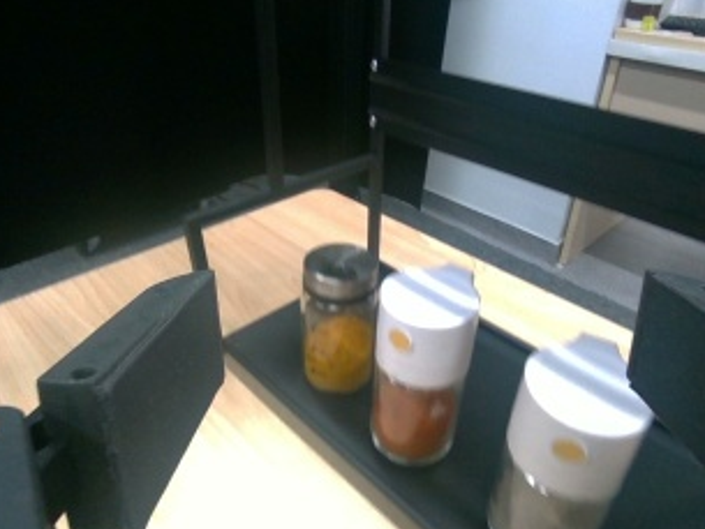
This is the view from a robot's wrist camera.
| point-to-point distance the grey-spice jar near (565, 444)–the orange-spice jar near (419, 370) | 4 inches |
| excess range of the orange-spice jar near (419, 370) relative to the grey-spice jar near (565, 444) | 3 inches |
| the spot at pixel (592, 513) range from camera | 10 inches |
